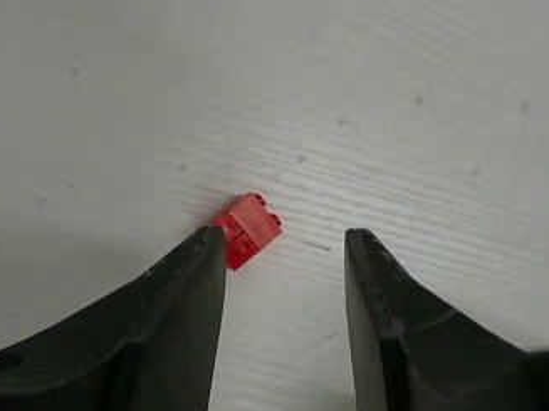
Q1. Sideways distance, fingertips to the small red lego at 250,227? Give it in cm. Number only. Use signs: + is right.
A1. -1.5

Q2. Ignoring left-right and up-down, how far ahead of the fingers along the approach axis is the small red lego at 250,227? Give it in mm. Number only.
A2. 31

